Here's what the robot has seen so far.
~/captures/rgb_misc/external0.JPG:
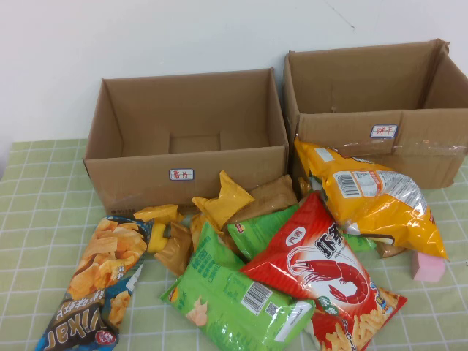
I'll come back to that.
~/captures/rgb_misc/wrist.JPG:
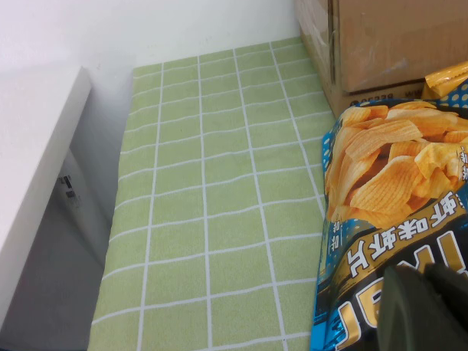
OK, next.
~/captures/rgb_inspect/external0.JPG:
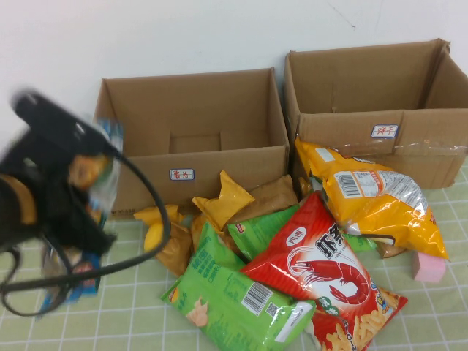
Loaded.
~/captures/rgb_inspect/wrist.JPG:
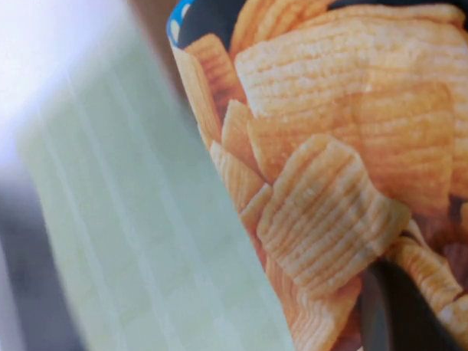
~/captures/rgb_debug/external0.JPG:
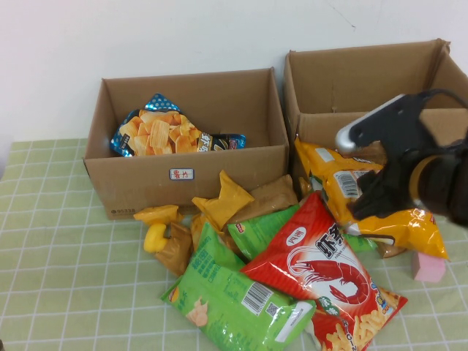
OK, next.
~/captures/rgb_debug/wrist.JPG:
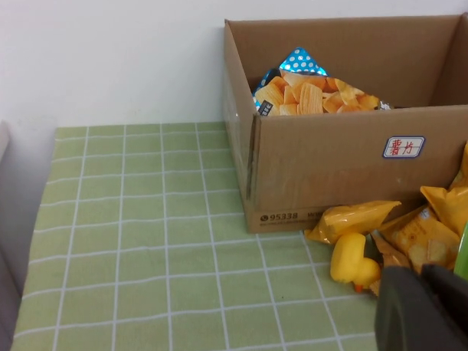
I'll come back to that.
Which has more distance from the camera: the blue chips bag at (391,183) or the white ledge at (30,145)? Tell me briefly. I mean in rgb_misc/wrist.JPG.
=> Looks like the white ledge.
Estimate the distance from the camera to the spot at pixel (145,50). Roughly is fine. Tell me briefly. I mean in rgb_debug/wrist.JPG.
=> It's roughly 58 centimetres from the lens.
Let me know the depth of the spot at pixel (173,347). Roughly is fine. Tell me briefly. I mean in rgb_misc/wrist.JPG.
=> I'd estimate 31 centimetres.
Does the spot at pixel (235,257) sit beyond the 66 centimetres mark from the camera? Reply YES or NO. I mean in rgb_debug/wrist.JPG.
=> NO
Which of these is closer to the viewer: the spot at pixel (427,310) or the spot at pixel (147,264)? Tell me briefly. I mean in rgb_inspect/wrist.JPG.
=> I'd say the spot at pixel (427,310).
